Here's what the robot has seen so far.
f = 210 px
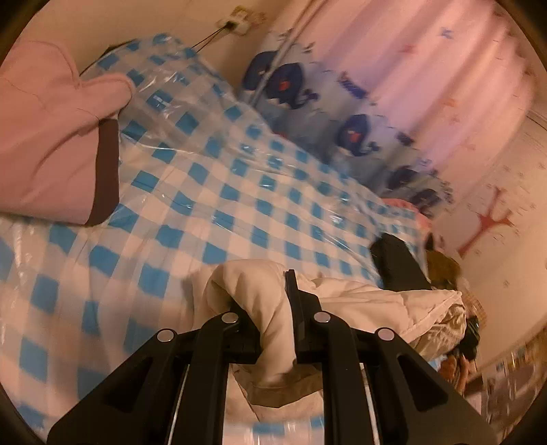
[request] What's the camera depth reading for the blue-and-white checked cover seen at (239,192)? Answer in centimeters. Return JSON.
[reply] {"value_cm": 61.5}
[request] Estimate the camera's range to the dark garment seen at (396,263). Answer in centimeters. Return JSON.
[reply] {"value_cm": 82.2}
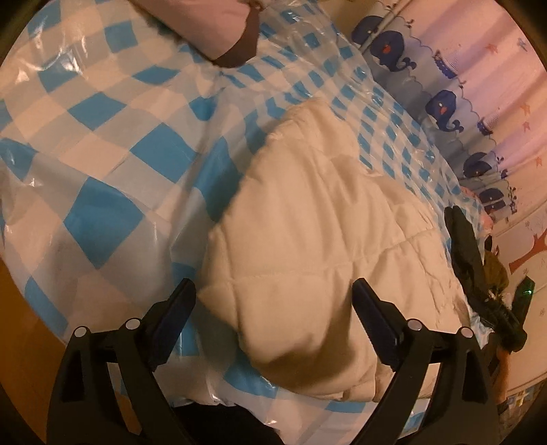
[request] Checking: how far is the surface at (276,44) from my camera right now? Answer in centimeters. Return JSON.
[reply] {"value_cm": 44.3}
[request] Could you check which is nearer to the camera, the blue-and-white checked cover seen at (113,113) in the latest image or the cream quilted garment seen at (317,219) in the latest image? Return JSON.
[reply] {"value": "cream quilted garment"}
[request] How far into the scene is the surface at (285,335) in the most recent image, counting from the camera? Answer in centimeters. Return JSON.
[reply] {"value_cm": 9.6}
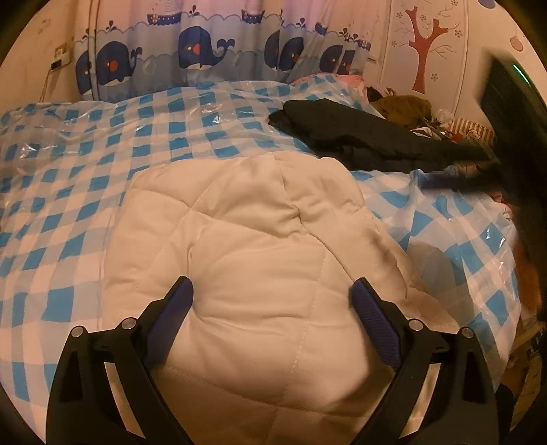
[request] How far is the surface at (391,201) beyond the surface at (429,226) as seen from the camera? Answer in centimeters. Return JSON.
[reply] {"value_cm": 7.7}
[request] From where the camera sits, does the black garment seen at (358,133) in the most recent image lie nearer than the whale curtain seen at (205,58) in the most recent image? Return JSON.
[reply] {"value": true}
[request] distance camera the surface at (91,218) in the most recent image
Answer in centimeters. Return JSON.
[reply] {"value_cm": 24.8}
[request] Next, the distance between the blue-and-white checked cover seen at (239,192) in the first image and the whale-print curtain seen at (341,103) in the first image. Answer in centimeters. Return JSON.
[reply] {"value_cm": 65.7}
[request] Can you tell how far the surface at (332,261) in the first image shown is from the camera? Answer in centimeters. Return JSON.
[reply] {"value_cm": 67.1}
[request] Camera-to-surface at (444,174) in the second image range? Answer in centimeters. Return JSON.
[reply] {"value_cm": 75.6}
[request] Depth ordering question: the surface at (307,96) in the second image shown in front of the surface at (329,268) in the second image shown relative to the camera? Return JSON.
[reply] {"value": false}
